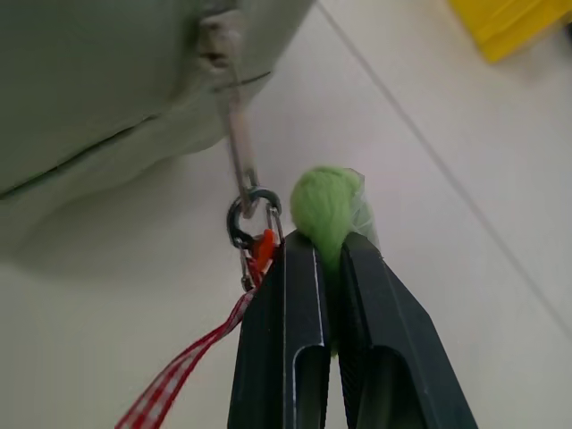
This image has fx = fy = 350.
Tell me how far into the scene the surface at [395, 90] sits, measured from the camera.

approx. 27.3 centimeters

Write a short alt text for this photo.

A dark gripper holds a fuzzy green object beside a metal ring and a red-and-white cord, above a pale surface.

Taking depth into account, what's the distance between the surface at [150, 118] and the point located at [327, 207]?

approx. 5.3 centimeters

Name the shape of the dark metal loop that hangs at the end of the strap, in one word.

Ring

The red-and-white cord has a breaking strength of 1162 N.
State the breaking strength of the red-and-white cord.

1162 N

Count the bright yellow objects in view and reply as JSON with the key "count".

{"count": 1}

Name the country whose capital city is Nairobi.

Kenya

